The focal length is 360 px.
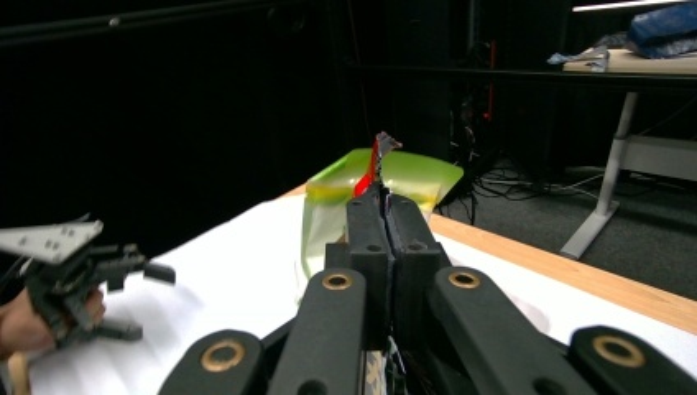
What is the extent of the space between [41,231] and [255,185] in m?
1.135

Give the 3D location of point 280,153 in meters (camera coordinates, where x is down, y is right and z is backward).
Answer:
(-0.188, -0.292, -1.552)

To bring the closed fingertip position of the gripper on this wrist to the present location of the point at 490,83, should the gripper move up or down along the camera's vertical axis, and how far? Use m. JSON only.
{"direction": "up", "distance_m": 0.355}

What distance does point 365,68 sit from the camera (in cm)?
141.5

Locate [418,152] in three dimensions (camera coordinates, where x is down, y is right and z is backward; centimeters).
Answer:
(-22.8, 35.8, -181.3)

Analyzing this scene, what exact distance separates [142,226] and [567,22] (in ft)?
5.900

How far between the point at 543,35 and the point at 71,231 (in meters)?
1.794

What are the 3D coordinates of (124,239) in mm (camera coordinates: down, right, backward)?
(139, -737, -1171)

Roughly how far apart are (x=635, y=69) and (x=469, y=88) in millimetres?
960

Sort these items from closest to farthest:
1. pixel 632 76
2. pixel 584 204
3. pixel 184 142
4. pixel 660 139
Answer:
1. pixel 632 76
2. pixel 184 142
3. pixel 660 139
4. pixel 584 204

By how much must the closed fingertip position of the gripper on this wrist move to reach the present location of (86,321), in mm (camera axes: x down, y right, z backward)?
(124, -284, -260)

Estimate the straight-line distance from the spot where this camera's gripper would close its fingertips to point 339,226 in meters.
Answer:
0.257

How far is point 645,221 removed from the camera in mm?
1519

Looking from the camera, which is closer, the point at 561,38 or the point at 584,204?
the point at 561,38

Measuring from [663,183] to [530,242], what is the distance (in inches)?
32.68

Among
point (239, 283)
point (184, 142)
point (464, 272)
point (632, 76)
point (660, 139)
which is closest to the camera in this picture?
point (464, 272)

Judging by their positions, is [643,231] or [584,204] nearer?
[643,231]

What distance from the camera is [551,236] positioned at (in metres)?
1.512

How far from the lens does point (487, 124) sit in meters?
1.970

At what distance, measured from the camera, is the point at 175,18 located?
110.6cm

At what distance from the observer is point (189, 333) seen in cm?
44.2

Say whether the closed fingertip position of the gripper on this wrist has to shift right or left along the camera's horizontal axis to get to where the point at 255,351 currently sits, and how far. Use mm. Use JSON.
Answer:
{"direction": "left", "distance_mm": 23}

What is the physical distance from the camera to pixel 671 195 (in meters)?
1.657

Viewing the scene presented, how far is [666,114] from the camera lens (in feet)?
4.861

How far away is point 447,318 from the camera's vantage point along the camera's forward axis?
0.209ft

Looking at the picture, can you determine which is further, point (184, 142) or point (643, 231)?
point (643, 231)

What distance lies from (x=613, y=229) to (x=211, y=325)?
1.665m
